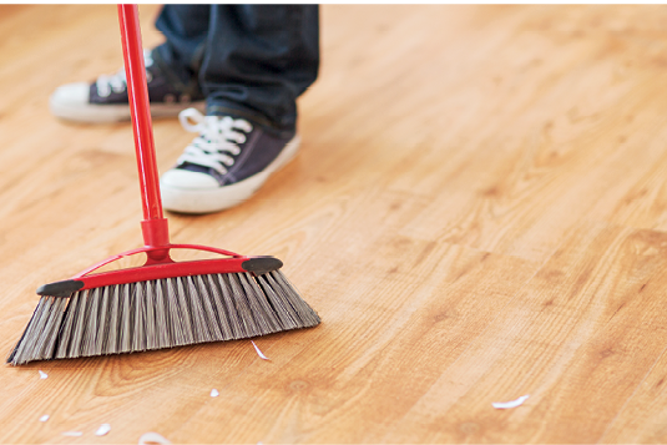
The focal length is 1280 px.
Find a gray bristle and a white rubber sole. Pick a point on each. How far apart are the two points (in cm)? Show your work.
Gray bristle: at (162, 315), depth ≈ 126.1 cm
White rubber sole: at (101, 114), depth ≈ 176.9 cm
Offset in the image plane ≈ 26.3 cm
Depth offset = 176.9 - 126.1 = 50.8 cm
Distance = sqrt(offset in the image plane^2 + depth offset^2) = sqrt(26.3^2 + 50.8^2) = 57.2 cm
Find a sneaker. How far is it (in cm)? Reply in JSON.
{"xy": [116, 97], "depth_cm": 176.4}
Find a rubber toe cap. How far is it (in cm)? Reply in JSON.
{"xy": [188, 180], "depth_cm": 150.4}
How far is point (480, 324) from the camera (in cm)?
128.3
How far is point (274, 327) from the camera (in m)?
1.273
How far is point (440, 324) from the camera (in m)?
1.287
